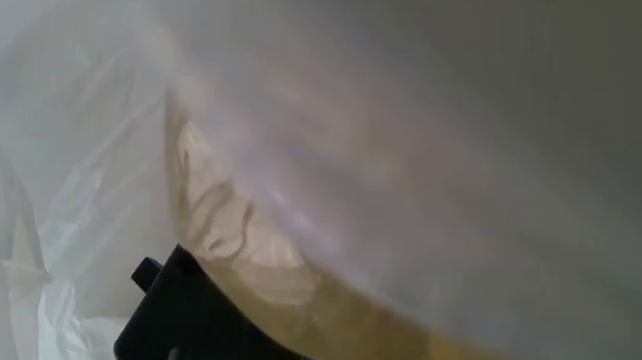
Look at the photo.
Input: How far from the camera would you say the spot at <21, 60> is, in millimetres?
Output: 189mm or so.
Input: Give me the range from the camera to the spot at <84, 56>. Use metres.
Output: Maybe 0.204m.
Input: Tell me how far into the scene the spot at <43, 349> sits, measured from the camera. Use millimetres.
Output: 230mm from the camera.
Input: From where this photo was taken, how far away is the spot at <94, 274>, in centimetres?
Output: It's roughly 24.4cm from the lens.
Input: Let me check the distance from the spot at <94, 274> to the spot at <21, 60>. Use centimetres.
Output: They're about 12.8cm apart.
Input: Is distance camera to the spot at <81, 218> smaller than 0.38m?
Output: Yep.
